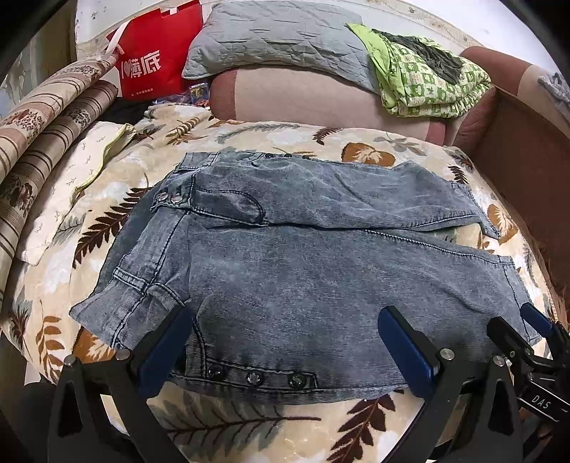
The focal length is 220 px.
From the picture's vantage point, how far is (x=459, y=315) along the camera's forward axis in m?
0.183

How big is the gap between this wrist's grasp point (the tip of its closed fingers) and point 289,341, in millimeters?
60

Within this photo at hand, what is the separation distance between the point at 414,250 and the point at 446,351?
8.70 inches

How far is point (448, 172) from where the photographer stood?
42.0 centimetres

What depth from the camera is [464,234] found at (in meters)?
0.258

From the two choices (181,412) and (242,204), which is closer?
(181,412)

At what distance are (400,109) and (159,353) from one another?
2.298ft

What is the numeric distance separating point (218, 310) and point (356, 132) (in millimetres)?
567

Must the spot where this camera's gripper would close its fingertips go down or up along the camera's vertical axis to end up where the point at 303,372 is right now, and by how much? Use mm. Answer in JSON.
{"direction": "down", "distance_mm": 66}

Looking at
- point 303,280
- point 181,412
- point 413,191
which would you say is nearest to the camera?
point 181,412

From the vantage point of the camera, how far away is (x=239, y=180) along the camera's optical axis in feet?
0.824

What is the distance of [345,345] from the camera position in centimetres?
17.3

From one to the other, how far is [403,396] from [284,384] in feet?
0.372

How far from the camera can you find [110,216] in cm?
24.5

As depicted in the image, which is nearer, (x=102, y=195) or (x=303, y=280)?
(x=303, y=280)

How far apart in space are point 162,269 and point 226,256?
0.069m

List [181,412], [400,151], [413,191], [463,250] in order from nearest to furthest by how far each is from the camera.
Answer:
[181,412]
[463,250]
[413,191]
[400,151]

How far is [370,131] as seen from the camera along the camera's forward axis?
535 mm

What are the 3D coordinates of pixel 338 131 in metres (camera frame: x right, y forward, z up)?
(0.146, 0.516, 0.302)

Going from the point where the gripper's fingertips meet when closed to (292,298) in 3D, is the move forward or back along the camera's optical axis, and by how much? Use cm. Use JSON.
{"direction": "forward", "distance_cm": 6.9}

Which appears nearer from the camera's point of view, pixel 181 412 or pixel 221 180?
pixel 181 412

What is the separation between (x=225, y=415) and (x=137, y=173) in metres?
0.384

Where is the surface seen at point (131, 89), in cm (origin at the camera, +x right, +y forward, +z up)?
(-50.8, 45.6, 51.9)

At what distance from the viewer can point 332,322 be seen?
0.614 ft

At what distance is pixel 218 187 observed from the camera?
0.832 ft

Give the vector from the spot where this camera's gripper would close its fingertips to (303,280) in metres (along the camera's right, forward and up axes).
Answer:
(0.020, 0.085, 0.000)

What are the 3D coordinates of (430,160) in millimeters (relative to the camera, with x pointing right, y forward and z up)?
(384, 446, 220)
